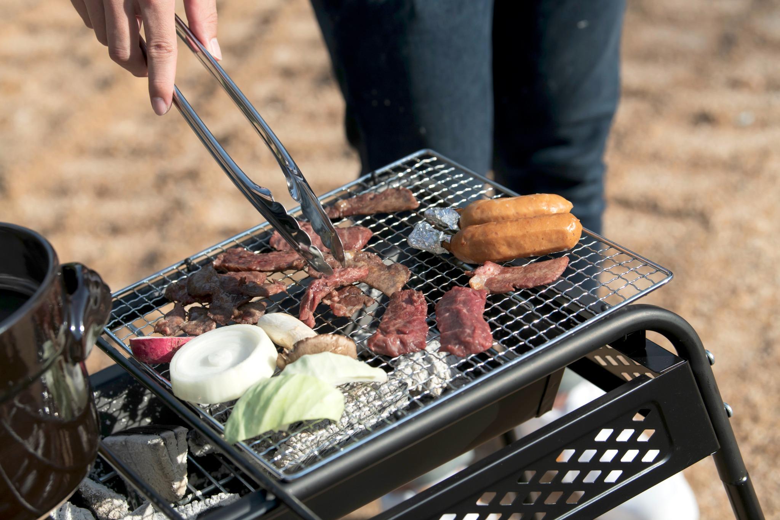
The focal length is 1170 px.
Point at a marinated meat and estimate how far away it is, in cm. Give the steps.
Position in the image: (516, 275)
Edges: (469, 282), (565, 268)
Size in the image = √((565 - 469)² + (282 - 268)²) = 97 px
Physical size ≈ 7.6 cm
Distance = focal length · physical size / size in the image = 1170 · 7.6 / 97 = 91.7 cm
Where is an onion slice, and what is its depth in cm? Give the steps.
Position in the image: (222, 364)
Edges: (171, 384), (273, 344)
Size in the image = √((273 - 171)² + (384 - 344)²) = 110 px
Physical size ≈ 7.8 cm
Distance = focal length · physical size / size in the image = 1170 · 7.8 / 110 = 83.0 cm
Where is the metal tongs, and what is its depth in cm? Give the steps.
Position in the image: (278, 153)
Edges: (175, 22), (332, 272)
Size in the image = √((332 - 175)² + (272 - 22)²) = 295 px
Physical size ≈ 22.4 cm
Distance = focal length · physical size / size in the image = 1170 · 22.4 / 295 = 88.8 cm
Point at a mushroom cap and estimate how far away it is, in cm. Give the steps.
Position in the image: (320, 347)
Edges: (277, 358), (354, 341)
Size in the image = √((354 - 277)² + (358 - 341)²) = 79 px
Physical size ≈ 5.7 cm
Distance = focal length · physical size / size in the image = 1170 · 5.7 / 79 = 84.4 cm
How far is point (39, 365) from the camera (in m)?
0.673
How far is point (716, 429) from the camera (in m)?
0.886
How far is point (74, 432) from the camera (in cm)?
71.0
